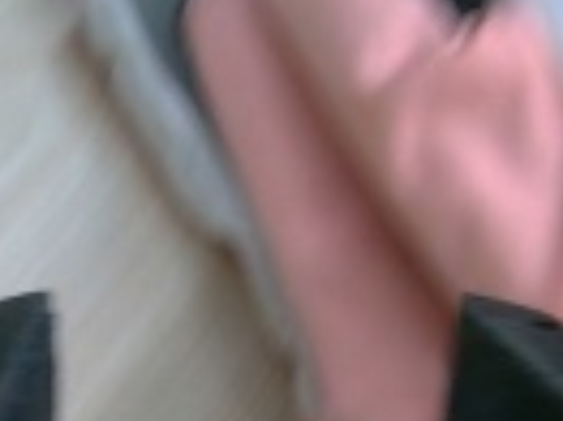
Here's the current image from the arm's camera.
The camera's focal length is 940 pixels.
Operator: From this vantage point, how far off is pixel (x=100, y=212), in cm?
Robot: 19.5 cm from the camera.
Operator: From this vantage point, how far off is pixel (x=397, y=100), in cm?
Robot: 13.4 cm from the camera.
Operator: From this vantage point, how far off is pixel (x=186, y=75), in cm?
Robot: 18.4 cm from the camera.
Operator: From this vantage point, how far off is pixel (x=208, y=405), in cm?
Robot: 17.9 cm from the camera.
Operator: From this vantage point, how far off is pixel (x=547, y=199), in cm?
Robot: 12.6 cm from the camera.
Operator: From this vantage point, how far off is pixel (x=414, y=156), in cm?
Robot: 13.2 cm from the camera.
